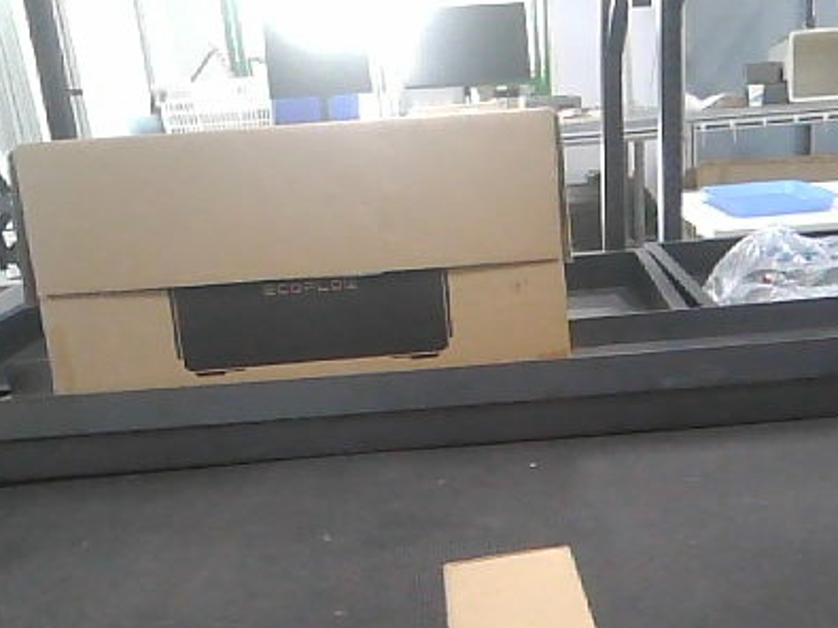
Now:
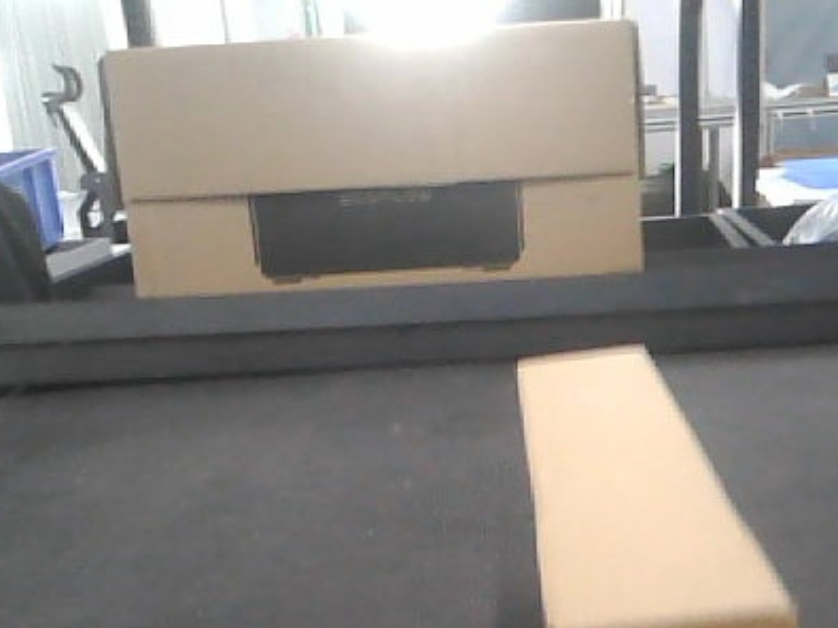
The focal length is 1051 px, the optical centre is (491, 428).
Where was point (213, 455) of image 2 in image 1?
[138, 576]
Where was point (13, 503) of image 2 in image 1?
out of view
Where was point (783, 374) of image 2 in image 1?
[710, 464]
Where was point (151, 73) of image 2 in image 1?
[66, 164]
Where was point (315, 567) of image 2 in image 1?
out of view
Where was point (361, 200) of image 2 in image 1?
[285, 292]
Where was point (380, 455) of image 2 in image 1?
[311, 574]
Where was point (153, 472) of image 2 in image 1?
[76, 599]
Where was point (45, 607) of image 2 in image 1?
out of view
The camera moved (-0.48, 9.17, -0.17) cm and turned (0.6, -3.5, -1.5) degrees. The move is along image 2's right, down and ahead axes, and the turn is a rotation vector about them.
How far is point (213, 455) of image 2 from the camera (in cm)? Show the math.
In image 1: (138, 576)
Lens distortion: small
Corrected for the turn = (138, 576) rotated by (-0.6, 3.5, 1.5) degrees = (204, 576)
Parallax in y = 576 - 455 = 121 px
Pixels from centre = 576 - 428 = 148 px
Depth = (focal length * move down - pixels from centre * move ahead) / parallax = (1051 * 9.17 - 148 * (-0.17)) / 121 = (9637.67 - (-25.16)) / 121 = 9662.83 / 121 = 79.9 cm
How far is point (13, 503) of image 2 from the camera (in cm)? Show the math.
In image 1: out of view, so can't triangulate
Estimated depth: about 74.4 cm
